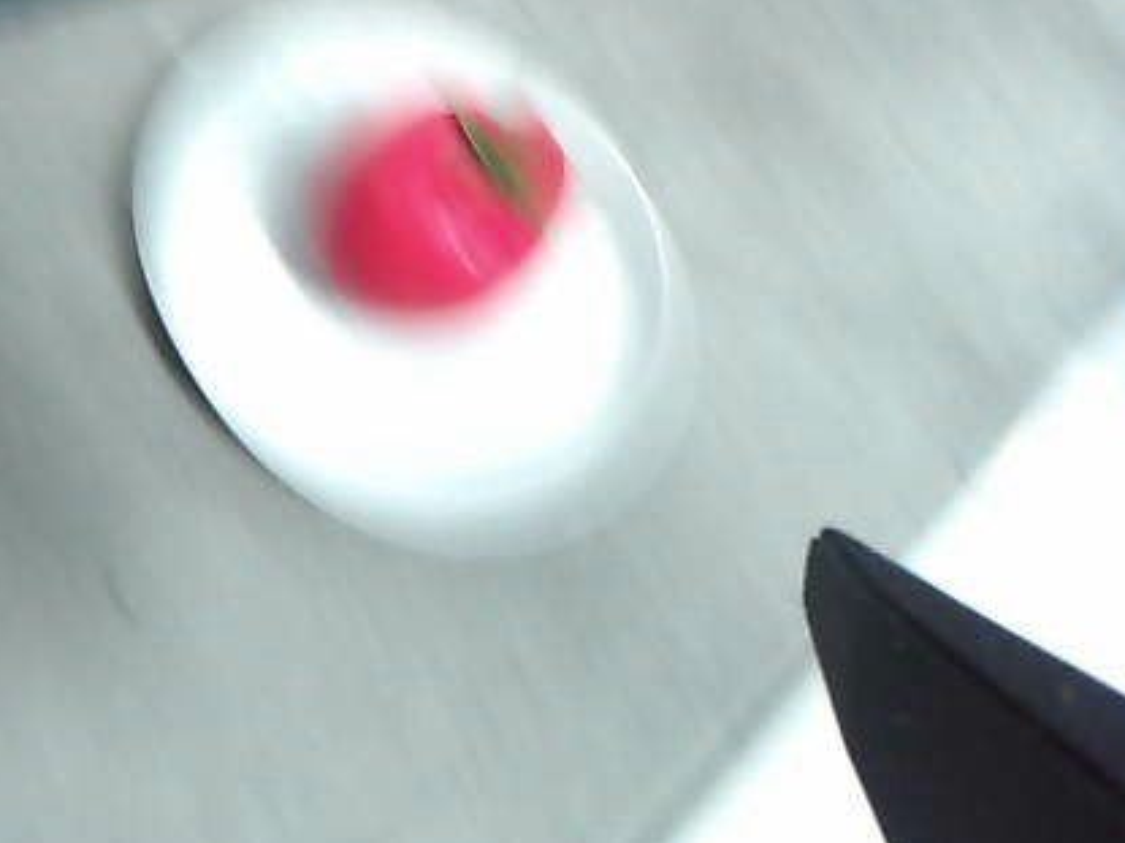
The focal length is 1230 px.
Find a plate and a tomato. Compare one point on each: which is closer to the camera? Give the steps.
Plate: pixel (497, 424), depth ≈ 39.8 cm
Tomato: pixel (437, 204), depth ≈ 35.4 cm
Compare the depths: 35.4 < 39.8
Closer to the camera: tomato
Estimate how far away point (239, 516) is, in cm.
35.5
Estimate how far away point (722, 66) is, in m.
0.519
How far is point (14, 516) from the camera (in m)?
0.331
